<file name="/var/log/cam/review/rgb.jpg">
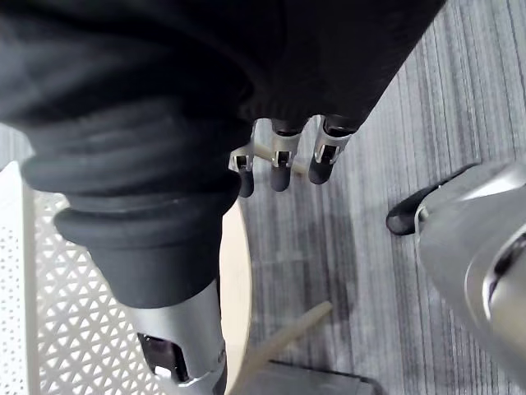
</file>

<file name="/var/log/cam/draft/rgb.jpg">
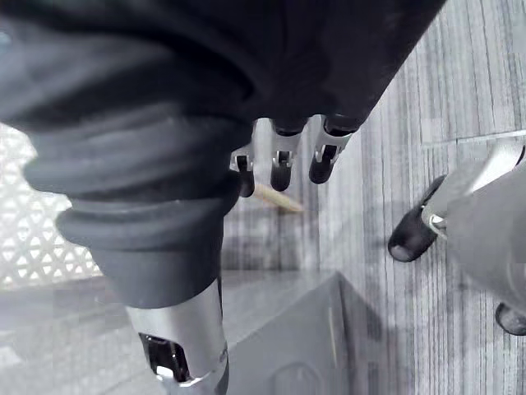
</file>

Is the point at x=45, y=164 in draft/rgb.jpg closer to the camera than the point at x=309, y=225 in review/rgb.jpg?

yep

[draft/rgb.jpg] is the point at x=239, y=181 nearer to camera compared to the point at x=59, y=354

yep

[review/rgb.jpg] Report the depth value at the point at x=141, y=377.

23.8 cm

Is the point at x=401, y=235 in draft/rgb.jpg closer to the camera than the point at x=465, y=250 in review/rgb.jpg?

nope

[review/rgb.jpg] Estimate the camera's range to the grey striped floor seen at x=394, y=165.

54.5 cm

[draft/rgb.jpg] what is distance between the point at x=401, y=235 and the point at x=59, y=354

52.8 cm

